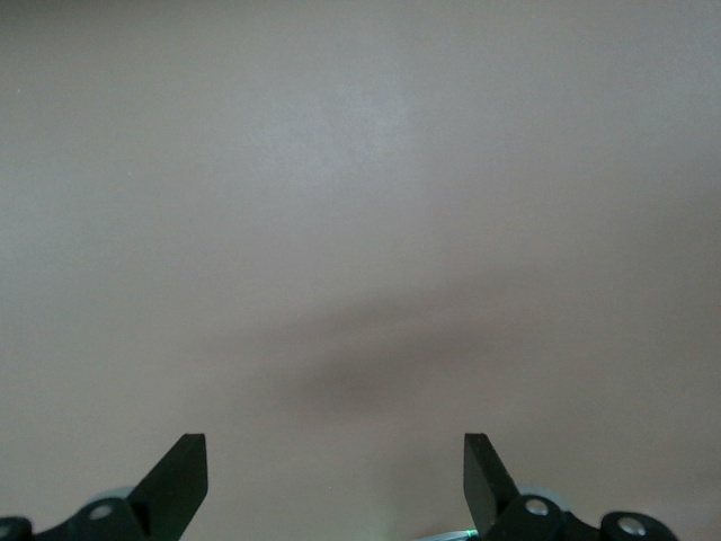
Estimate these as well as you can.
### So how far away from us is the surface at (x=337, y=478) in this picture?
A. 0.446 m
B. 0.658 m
B

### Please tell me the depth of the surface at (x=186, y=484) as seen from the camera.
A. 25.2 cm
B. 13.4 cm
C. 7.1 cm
B

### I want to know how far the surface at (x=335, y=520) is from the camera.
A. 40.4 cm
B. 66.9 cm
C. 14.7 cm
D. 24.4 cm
B

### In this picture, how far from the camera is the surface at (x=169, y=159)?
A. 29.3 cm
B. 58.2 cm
B

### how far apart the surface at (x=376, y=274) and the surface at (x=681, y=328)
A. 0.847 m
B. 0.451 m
B

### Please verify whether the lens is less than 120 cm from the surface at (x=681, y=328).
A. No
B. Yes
B

